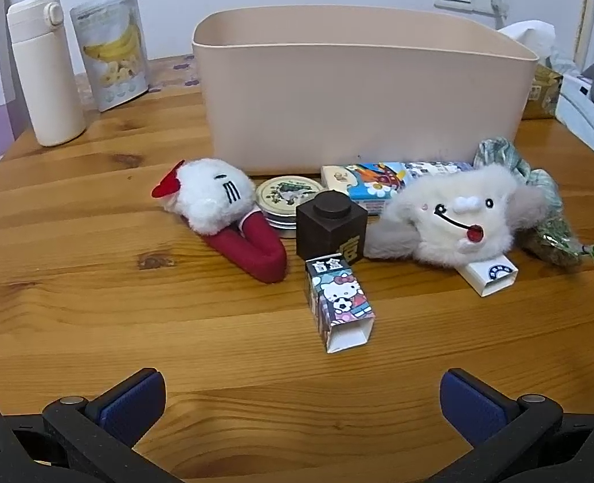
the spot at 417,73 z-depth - 29.3 centimetres
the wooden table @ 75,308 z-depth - 25.3 centimetres
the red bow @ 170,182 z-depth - 28.4 centimetres
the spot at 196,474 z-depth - 17.3 centimetres
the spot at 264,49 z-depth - 27.6 centimetres
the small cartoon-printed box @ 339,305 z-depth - 22.1 centimetres
